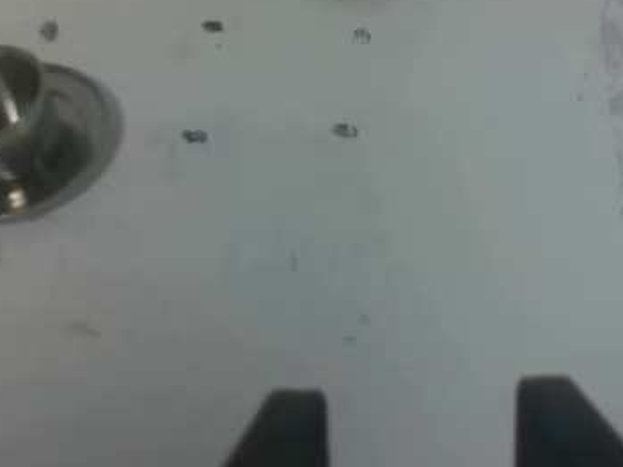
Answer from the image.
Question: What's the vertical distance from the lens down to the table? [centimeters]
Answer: 36.2

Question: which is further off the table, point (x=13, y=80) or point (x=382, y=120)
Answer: point (x=13, y=80)

